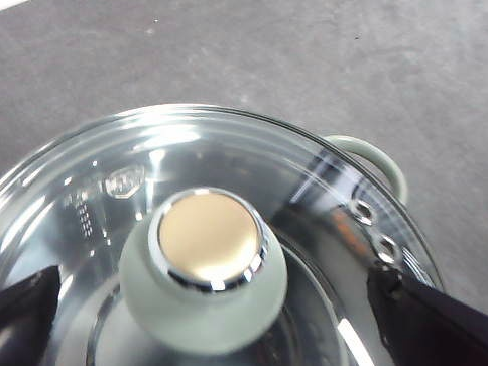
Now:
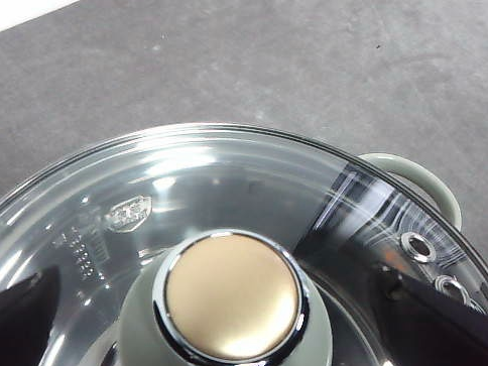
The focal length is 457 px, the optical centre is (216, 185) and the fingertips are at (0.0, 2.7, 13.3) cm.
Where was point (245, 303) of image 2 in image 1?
[220, 241]
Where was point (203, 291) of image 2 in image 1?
[187, 233]
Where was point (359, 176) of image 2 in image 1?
[322, 155]
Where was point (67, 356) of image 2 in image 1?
[74, 294]
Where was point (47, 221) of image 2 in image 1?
[57, 183]
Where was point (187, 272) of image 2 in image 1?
[175, 218]
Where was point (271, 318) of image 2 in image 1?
[238, 252]
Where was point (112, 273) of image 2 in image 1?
[111, 231]
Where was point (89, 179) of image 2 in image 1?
[90, 150]
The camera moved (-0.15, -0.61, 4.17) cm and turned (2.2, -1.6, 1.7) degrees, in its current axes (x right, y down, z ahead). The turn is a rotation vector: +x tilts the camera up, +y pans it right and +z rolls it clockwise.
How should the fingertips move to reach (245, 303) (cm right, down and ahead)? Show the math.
Same point in image 1: (220, 241)
Lens distortion: small
Corrected for the turn = (220, 241) rotated by (-2.2, 1.6, -1.7) degrees = (235, 259)
Shift in y = 259 - 303 = -44 px
Pixels from centre = 259 - 185 = 74 px
Depth = (focal length * move down - pixels from centre * move ahead) / shift = (457 * (-0.61) - 74 * 4.17) / (-44) = (-278.77 - 308.58) / (-44) = -587.35 / (-44) = 13.3 cm
Right of the camera = (x - centre x) * depth / focal length = (245 - 216) * 13.3 / 457 = 0.8 cm
Down from the camera = (y - centre y) * depth / focal length = (303 - 185) * 13.3 / 457 = 3.4 cm
Offset = (right, down, depth) - fingertips = (0.8, 3.4, 13.3) - (0.0, 2.7, 13.3) = (0.8, 0.7, 0.0) cm
Between the fingers? yes
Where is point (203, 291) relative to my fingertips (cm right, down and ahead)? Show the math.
Same point in image 1: (187, 233)
Lens distortion: small
Corrected for the turn = (187, 233) rotated by (-2.2, 1.6, -1.7) degrees = (201, 251)
Shift in y = 251 - 291 = -40 px
Pixels from centre = 251 - 185 = 66 px
Depth = (focal length * move down - pixels from centre * move ahead) / shift = (457 * (-0.61) - 66 * 4.17) / (-40) = (-278.77 - 275.22) / (-40) = -553.99 / (-40) = 13.8 cm
Right of the camera = (x - centre x) * depth / focal length = (203 - 216) * 13.8 / 457 = -0.4 cm
Down from the camera = (y - centre y) * depth / focal length = (291 - 185) * 13.8 / 457 = 3.2 cm
Offset = (right, down, depth) - fingertips = (-0.4, 3.2, 13.8) - (0.0, 2.7, 13.3) = (-0.4, 0.5, 0.5) cm
Between the fingers? yes
